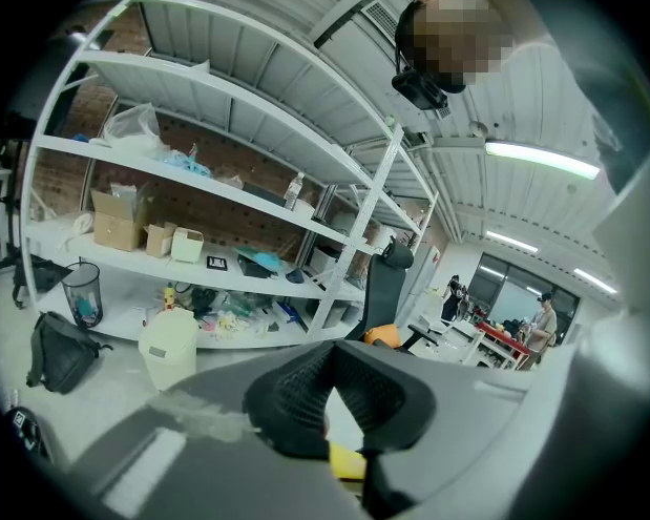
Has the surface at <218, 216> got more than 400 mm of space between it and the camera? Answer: yes
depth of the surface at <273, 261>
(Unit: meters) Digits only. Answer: 0.907
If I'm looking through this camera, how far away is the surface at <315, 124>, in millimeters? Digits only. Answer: 1094
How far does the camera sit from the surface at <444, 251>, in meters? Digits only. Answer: 4.008
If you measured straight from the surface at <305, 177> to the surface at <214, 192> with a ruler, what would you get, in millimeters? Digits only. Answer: 905
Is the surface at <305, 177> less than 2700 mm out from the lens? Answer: yes
